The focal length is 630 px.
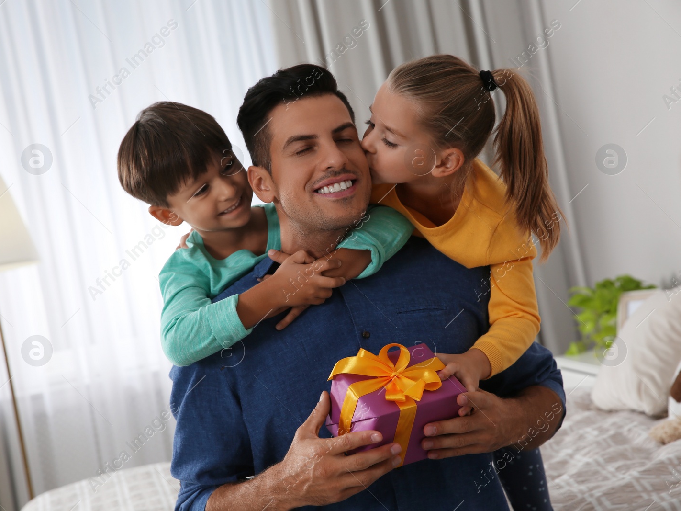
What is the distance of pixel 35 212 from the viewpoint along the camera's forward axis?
2.99 m

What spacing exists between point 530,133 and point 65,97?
259 centimetres

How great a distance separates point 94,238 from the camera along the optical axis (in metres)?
3.04

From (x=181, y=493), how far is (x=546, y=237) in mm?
734

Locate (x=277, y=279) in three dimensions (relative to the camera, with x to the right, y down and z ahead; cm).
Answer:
(-10, 4, 96)

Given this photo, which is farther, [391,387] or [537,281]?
[537,281]

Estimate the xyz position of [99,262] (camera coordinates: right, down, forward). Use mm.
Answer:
(-1164, 35, 3034)

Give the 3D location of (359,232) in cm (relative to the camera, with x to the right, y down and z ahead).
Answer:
(3, -4, 101)

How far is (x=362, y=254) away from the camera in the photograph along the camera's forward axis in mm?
1039

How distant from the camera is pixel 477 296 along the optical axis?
1.07m

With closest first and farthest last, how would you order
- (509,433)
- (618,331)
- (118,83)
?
(509,433), (618,331), (118,83)

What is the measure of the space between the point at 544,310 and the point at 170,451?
82.7 inches

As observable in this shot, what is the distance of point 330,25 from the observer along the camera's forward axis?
3222 mm

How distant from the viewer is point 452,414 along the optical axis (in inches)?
32.1

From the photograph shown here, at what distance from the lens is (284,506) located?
0.88 metres

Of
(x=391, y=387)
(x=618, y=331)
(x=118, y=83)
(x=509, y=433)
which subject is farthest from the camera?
(x=118, y=83)

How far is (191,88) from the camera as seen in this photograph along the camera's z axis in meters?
3.13

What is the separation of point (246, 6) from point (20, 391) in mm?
2191

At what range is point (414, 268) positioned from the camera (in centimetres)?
106

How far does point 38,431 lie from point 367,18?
8.65 ft

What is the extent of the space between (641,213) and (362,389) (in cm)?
243

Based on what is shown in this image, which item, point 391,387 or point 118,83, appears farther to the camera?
point 118,83
